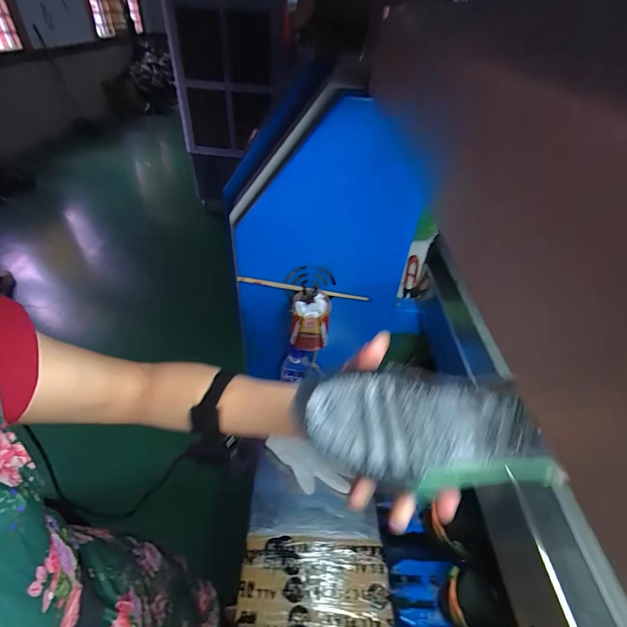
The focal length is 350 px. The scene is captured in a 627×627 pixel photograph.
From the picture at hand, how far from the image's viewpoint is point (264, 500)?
25.84 inches

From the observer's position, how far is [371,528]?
628mm

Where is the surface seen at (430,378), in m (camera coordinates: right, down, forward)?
(0.100, 0.055, 0.297)

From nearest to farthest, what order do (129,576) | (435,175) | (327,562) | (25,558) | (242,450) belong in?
(25,558) < (129,576) < (435,175) < (327,562) < (242,450)

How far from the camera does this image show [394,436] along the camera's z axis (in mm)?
278

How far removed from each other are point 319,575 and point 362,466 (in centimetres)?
44.1

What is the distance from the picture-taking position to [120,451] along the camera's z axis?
1.653ft

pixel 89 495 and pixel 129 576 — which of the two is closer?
pixel 129 576

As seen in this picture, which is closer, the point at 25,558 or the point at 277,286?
the point at 25,558

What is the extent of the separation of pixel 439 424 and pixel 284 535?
0.47 m

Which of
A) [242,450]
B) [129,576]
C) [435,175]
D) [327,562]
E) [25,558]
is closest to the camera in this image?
[25,558]

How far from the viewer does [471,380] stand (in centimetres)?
28.9

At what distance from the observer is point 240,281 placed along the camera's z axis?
597 millimetres

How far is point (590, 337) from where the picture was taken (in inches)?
18.46

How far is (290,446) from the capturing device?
71.3 cm

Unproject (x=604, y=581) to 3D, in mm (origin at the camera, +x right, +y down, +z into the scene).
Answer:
(231, 212, 275)

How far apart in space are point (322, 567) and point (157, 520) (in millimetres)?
429

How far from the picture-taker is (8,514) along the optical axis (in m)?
0.20

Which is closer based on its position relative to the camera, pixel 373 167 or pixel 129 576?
pixel 129 576

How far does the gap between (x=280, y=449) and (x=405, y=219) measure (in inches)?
19.85

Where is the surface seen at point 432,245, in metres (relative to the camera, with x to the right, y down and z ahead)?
(0.197, -0.113, 0.579)

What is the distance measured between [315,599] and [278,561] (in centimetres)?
7.9

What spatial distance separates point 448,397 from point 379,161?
1.178ft
